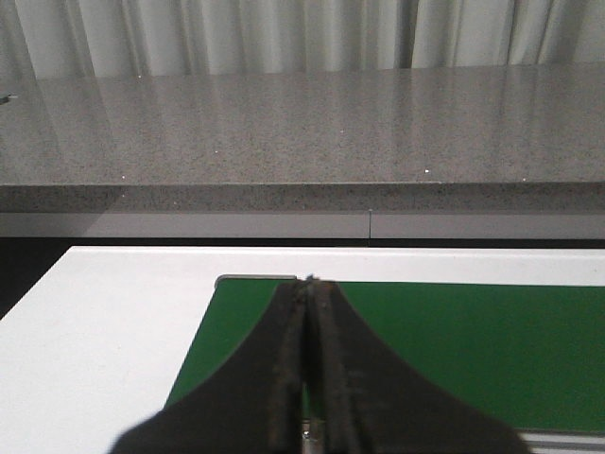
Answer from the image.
Input: Can you tell how far point column 318, row 262 is from the camera? [cm] Just the number.
Output: 58.7
Input: Is the camera more than 90 cm away from point column 439, row 345? Return a boolean.
Output: false
Input: Find the distance between point column 149, row 171 and the camera. [cm] Just the number.
Output: 63.0
Input: Of point column 228, row 20 and point column 171, row 383, which lies nearer to the camera?
Output: point column 171, row 383
